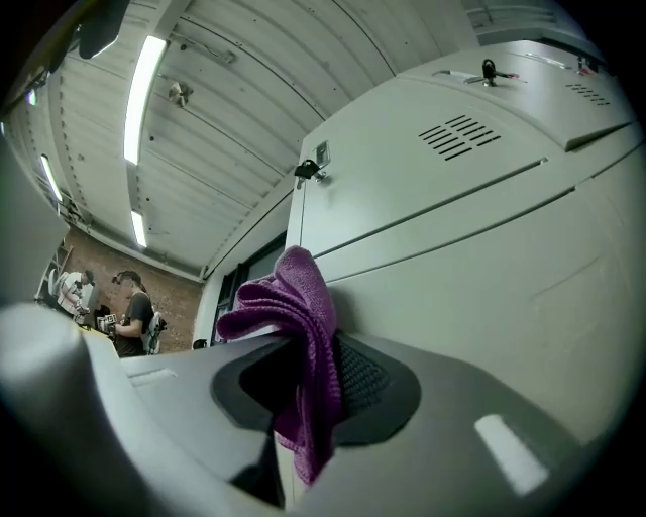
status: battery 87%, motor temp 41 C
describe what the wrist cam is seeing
A purple cloth is at the dark gripper in front of pale metal lockers with vents and keys in their locks, with two people near a brick wall in the background under a white ceiling with strip lights.

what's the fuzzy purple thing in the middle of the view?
It's a folded or bunched-up purple cloth.

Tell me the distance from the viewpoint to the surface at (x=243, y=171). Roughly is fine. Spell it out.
one hundred fifty-five centimetres

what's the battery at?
87%

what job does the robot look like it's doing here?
Handling a cloth by the lockers

